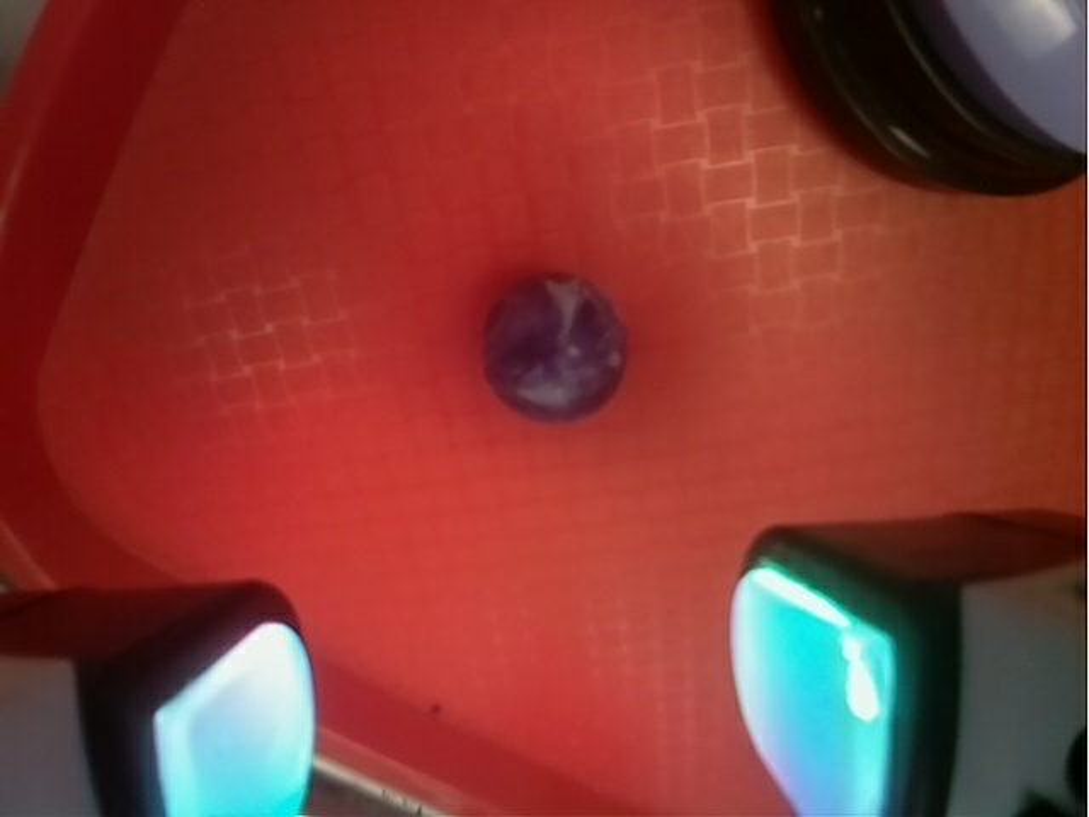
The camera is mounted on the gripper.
In reality, the small marbled dark-purple ball located at (555, 348) is 2.5 cm wide.
Looking through the camera, the small marbled dark-purple ball located at (555, 348) is about 9.5 cm away.
